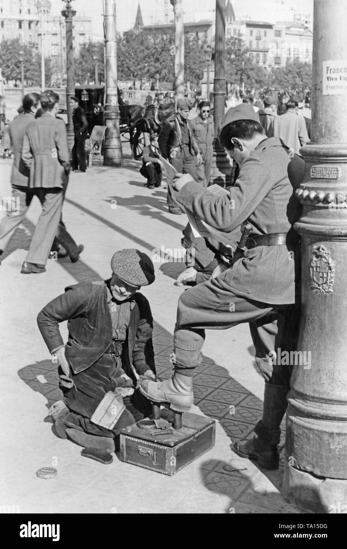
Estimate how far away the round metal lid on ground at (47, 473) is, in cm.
394.1
